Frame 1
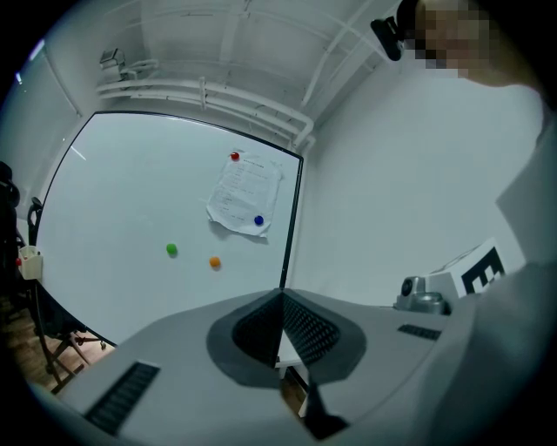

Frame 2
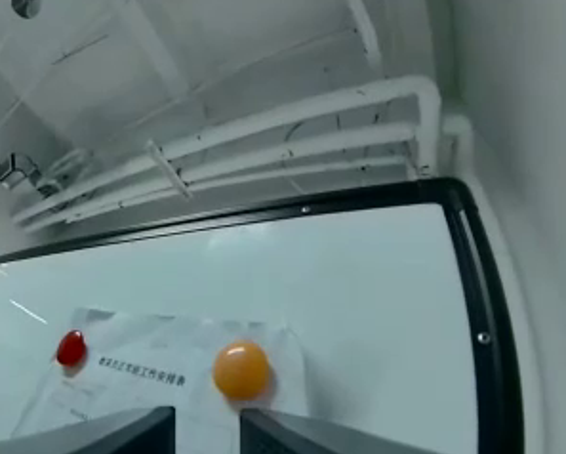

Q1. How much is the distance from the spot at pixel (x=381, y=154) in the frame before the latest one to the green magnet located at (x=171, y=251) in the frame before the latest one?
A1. about 1.419 m

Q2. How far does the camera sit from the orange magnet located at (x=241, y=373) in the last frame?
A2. about 0.125 m

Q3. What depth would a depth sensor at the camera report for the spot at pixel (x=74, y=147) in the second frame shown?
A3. about 2.489 m

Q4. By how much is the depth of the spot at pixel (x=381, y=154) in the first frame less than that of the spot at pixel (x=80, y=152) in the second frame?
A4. 1.187 m

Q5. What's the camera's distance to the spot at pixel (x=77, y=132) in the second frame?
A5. about 2.362 m

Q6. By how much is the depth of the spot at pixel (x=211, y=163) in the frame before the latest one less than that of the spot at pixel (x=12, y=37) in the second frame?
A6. 1.193 m

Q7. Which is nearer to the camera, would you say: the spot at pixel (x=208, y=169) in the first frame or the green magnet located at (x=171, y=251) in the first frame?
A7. the green magnet located at (x=171, y=251) in the first frame

